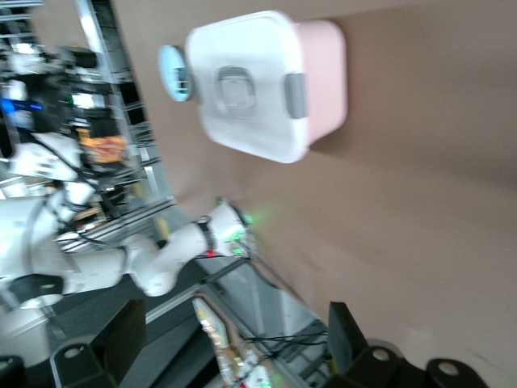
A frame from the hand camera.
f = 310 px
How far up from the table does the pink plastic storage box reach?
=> 16.0 cm.
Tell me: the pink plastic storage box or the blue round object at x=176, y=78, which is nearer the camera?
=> The pink plastic storage box.
